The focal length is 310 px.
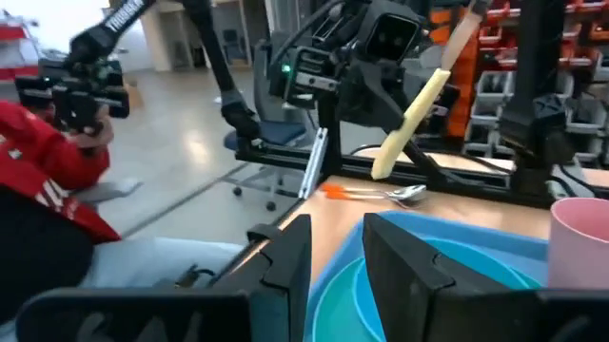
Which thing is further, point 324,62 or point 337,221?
point 337,221

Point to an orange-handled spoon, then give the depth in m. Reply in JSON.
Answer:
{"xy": [409, 193], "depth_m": 0.545}

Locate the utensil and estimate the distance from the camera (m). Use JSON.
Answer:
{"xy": [411, 118], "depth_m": 0.253}

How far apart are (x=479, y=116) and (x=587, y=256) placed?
1.938 meters

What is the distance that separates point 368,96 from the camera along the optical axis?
0.902ft

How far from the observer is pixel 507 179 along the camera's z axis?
1.744 feet

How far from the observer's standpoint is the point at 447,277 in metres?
0.062

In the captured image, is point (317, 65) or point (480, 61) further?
point (480, 61)

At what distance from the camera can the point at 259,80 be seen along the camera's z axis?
225.3 cm

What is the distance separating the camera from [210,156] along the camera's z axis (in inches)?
123.05

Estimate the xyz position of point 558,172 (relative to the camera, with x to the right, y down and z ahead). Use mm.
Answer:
(422, 0, 509)

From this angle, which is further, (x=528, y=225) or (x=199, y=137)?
(x=199, y=137)

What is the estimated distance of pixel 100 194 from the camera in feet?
2.069

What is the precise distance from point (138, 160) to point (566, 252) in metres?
3.601

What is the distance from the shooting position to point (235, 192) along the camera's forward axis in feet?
7.803

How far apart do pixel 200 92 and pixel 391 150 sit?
18.874ft

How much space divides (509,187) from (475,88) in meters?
1.810

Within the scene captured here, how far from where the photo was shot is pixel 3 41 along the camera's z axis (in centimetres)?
343.1

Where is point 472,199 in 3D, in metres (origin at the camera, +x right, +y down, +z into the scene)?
(0.291, 0.047, 0.535)
